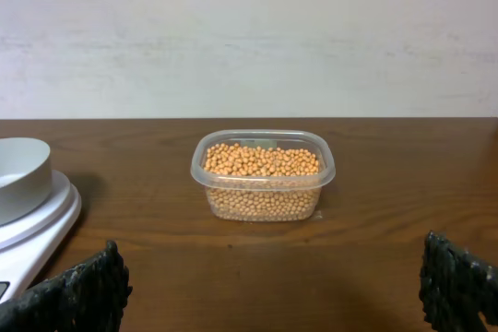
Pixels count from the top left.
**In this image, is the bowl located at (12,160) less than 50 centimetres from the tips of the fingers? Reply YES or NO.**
YES.

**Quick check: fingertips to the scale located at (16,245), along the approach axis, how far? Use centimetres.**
14.6

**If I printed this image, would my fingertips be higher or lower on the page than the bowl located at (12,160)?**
Lower.

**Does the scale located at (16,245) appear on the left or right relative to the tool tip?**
left

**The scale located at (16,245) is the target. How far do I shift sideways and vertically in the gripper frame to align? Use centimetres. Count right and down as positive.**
-23.4, 11.2

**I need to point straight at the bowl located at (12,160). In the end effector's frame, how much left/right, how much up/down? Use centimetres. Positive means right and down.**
-27.8, 5.8

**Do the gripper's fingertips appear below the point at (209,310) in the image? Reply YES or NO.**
NO.

